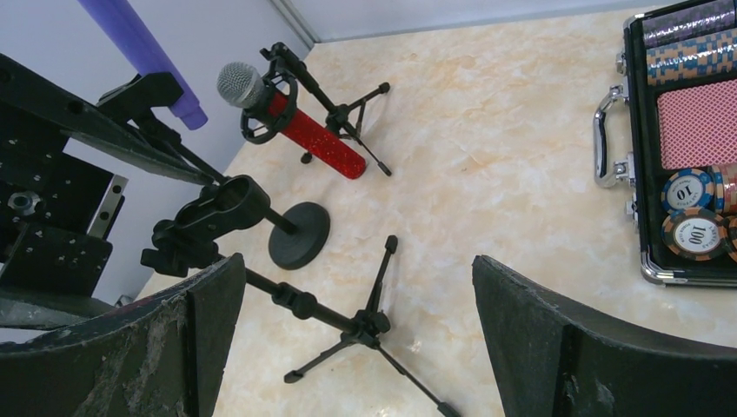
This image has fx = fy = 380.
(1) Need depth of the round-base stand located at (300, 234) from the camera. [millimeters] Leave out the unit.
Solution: 552
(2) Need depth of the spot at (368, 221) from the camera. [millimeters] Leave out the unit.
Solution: 514
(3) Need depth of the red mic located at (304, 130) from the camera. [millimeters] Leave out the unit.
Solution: 489
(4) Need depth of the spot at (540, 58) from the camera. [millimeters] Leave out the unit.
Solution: 496
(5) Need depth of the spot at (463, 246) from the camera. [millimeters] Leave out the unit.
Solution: 417
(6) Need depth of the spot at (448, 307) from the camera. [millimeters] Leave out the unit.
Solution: 391
